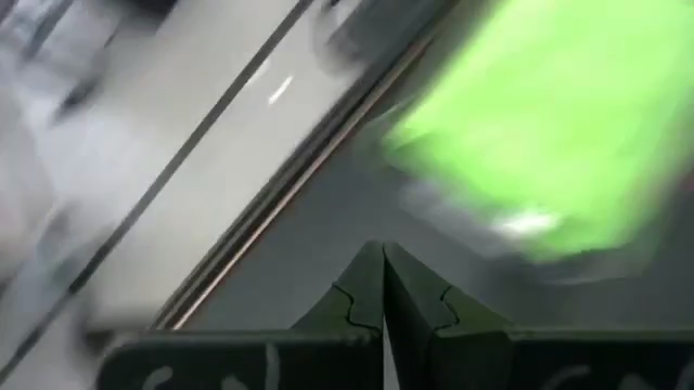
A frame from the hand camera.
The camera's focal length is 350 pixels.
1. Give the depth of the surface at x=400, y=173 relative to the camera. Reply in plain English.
Roughly 1.2 ft.
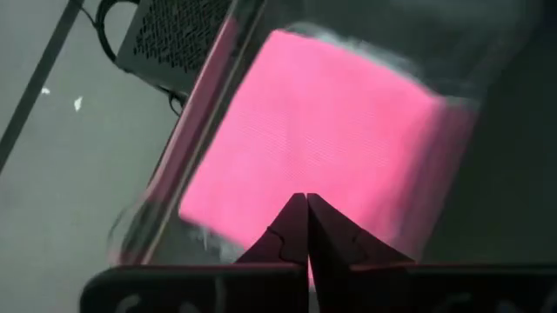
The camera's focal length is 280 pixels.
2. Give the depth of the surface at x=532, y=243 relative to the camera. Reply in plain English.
Roughly 0.8 ft.
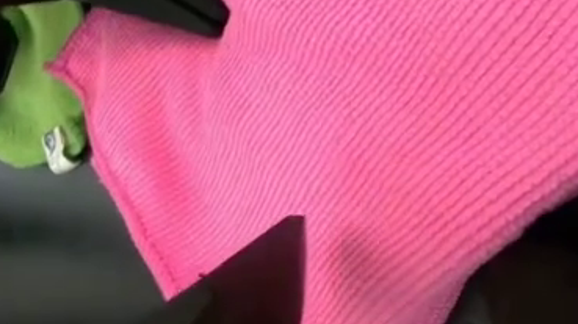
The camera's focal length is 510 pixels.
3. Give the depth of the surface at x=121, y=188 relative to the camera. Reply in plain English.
Roughly 0.6 ft.
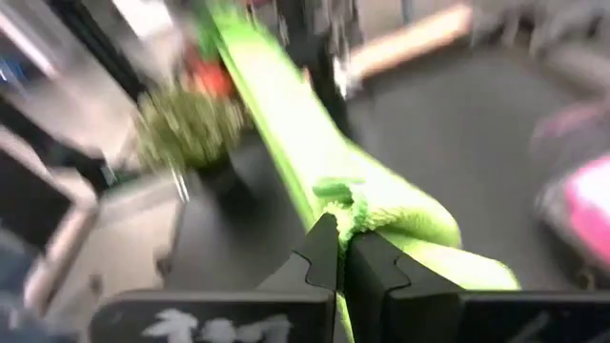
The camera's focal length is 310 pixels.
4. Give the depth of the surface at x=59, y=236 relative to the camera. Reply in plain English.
Roughly 7.8 ft.
